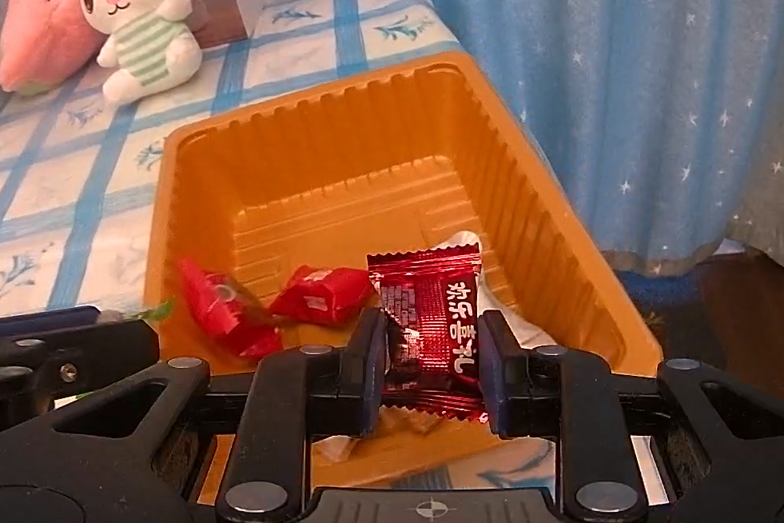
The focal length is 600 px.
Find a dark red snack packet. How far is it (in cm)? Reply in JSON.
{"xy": [319, 297], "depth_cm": 31.7}
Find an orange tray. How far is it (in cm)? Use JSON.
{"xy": [403, 157], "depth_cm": 43.1}
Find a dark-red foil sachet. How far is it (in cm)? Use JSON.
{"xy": [430, 286], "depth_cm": 15.4}
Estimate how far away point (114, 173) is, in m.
0.479
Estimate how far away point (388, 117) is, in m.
0.418
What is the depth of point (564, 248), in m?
0.273
